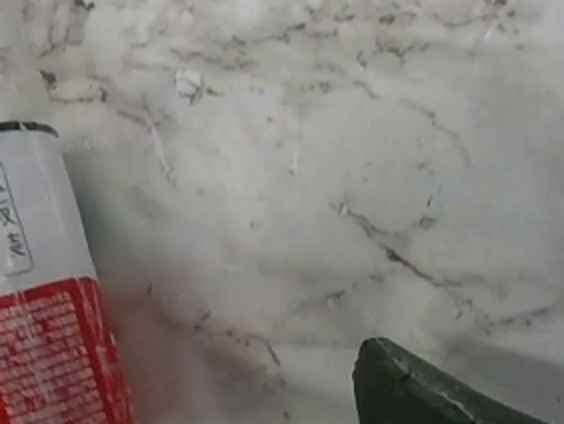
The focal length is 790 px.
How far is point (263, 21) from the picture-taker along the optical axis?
0.181 m

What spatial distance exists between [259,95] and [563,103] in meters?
0.063

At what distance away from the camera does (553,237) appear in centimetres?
16.0

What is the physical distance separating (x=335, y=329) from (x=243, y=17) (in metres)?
0.074

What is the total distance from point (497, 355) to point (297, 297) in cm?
4.5

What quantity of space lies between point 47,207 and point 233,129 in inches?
1.88

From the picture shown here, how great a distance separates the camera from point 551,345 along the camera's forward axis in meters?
0.162

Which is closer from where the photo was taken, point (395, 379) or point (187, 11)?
point (395, 379)

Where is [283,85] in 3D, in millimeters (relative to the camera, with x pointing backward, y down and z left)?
(-180, -28, 0)

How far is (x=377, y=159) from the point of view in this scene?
173 millimetres

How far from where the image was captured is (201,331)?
19.6 centimetres

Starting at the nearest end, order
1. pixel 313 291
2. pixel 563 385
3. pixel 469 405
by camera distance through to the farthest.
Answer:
1. pixel 469 405
2. pixel 563 385
3. pixel 313 291

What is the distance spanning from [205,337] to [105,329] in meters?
0.030

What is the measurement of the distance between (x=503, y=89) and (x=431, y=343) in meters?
0.054

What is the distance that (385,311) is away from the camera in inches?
6.91

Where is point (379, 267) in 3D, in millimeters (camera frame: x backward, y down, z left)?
(-175, 12, -20)

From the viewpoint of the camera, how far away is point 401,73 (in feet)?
0.555

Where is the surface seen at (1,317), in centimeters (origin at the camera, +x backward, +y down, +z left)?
(-15.7, 2.2, 5.9)

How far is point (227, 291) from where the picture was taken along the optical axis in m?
0.192

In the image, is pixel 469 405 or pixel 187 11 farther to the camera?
pixel 187 11

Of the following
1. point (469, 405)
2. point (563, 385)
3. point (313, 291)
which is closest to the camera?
point (469, 405)

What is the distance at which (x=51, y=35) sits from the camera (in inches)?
8.15
